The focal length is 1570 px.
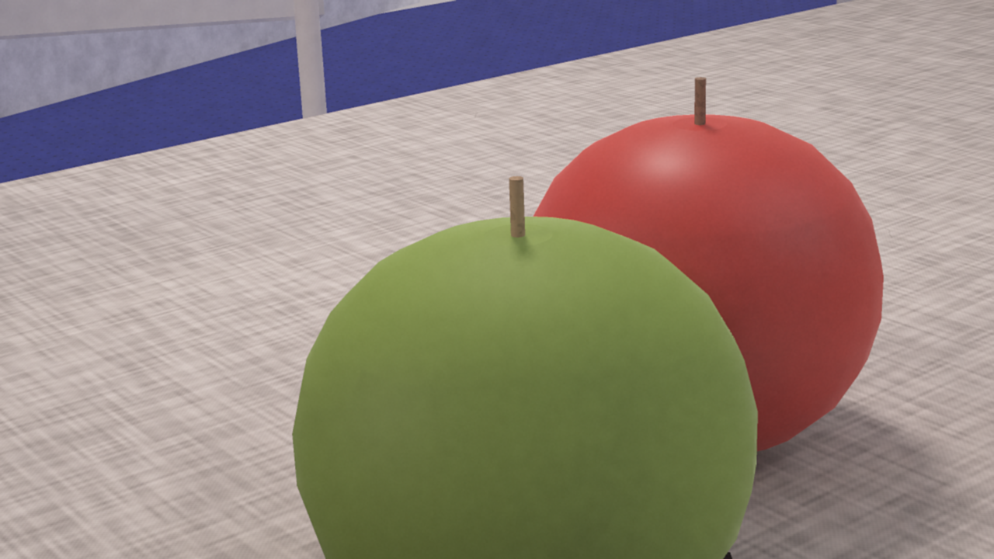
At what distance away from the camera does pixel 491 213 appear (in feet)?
1.76

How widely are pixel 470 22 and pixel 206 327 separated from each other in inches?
194.25

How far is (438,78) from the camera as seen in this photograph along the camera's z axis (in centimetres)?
453.6

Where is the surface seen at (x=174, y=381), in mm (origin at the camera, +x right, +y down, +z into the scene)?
(-85, 27, 411)

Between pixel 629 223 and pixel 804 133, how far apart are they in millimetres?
310

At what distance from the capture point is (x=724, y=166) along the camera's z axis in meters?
0.33

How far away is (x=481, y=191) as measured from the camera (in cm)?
56.0

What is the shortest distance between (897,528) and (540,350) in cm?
11.9

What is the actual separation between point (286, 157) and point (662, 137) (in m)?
0.30

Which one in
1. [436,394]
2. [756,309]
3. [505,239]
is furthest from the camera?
[756,309]

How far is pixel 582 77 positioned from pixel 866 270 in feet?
1.31

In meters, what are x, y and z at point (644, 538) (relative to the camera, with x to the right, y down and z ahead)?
(0.023, 0.041, 0.248)

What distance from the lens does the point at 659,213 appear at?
0.32 metres

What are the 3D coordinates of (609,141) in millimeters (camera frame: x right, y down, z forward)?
(25, -31, 348)

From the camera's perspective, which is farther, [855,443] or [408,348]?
[855,443]

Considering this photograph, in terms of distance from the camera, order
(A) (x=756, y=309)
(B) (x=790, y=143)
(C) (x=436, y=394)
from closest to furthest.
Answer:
1. (C) (x=436, y=394)
2. (A) (x=756, y=309)
3. (B) (x=790, y=143)

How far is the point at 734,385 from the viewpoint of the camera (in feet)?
0.86

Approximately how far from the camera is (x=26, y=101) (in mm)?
4348

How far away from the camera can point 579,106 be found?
2.198ft

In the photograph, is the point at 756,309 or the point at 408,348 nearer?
the point at 408,348

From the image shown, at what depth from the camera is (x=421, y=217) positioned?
53.5 cm

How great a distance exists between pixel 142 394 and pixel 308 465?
0.504ft

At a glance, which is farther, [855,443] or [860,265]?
[855,443]
